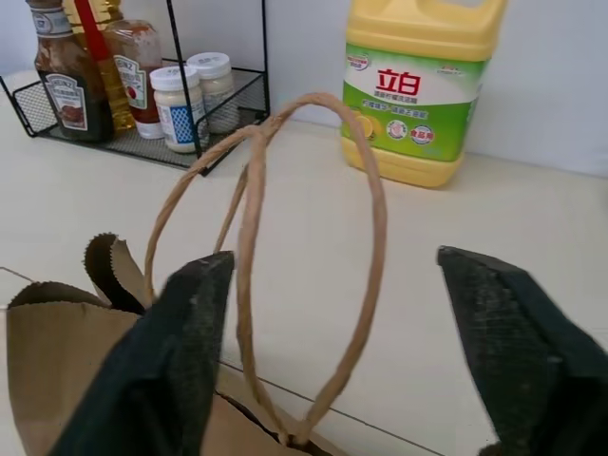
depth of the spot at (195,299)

2.9 inches

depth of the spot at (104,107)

20.4 inches

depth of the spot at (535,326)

2.6 inches

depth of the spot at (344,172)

19.4 inches

